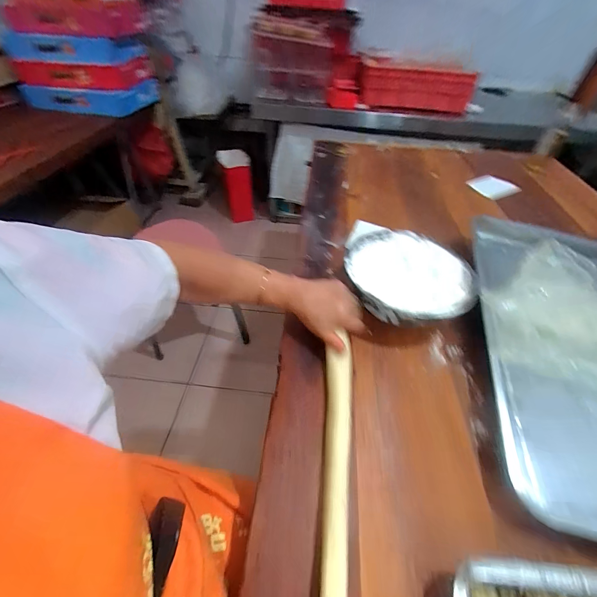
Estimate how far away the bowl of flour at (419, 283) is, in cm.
54.1
